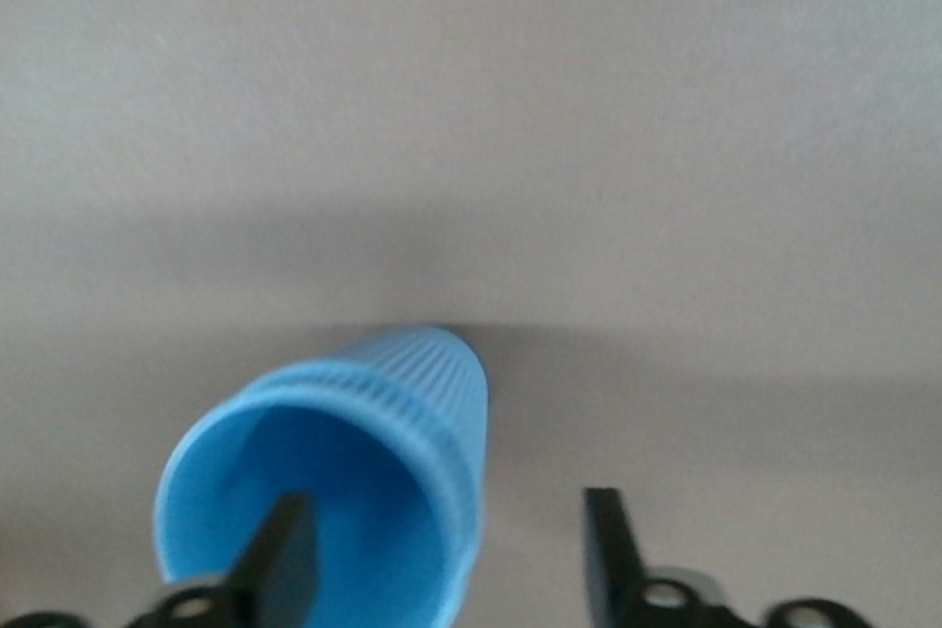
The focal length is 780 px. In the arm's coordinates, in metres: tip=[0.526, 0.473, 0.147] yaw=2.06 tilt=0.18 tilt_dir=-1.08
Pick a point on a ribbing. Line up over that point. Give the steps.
Ribbing: at (425, 383)
Where the gripper would land: (536, 344)
Gap right in the image ≈ -0.023 m
Gap up in the image ≈ 0.009 m (measured in the arm's xy plane; from this camera angle, the point appears below the landing spot)
Image right, in the arm's axes = (cos(yaw), sin(yaw)) = (cos(2.06), sin(2.06)) = (-0.470, 0.883)
Image up, in the arm's axes = (-sin(yaw), cos(yaw)) = (-0.883, -0.470)
Move = gap right · image right + gap up · image up = -0.023 · (-0.470, 0.883) + 0.009 · (-0.883, -0.470) = (0.003, -0.025) m
Goal = tip + move = (0.526, 0.473) + (0.003, -0.025) = (0.529, 0.448) m
Distance to move = √(0.003² + (-0.025)²) = 0.025 m
Lined up before the move (within 0.02 m)? 0.025 ≥ 0.02, so no
